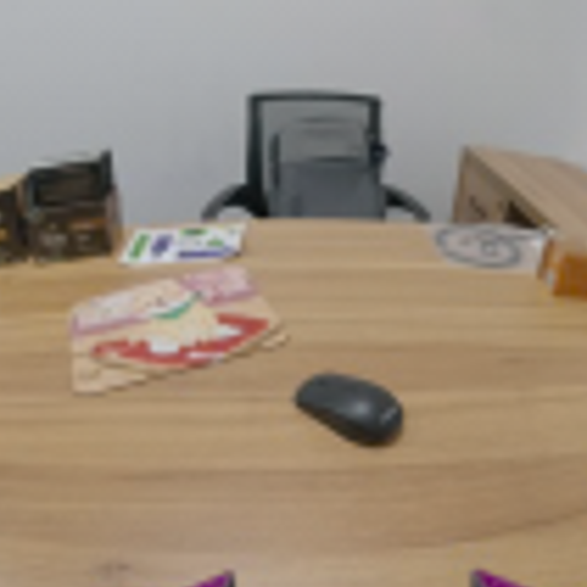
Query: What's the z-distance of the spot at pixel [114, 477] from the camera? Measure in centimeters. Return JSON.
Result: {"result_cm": 39.7}
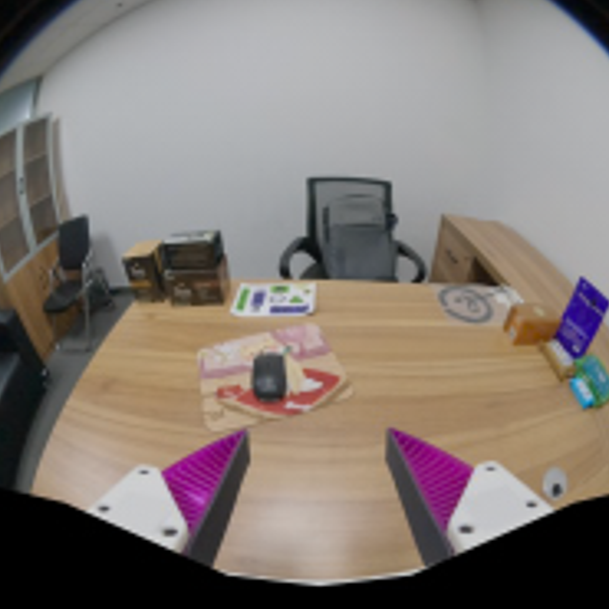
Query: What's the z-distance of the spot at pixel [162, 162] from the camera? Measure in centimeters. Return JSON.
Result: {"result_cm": 159.5}
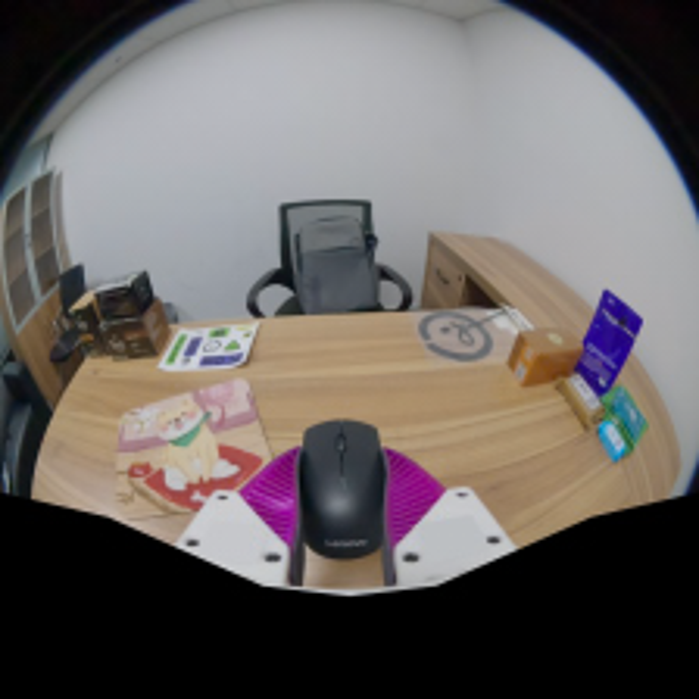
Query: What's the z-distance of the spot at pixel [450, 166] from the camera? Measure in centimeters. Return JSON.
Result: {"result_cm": 128.9}
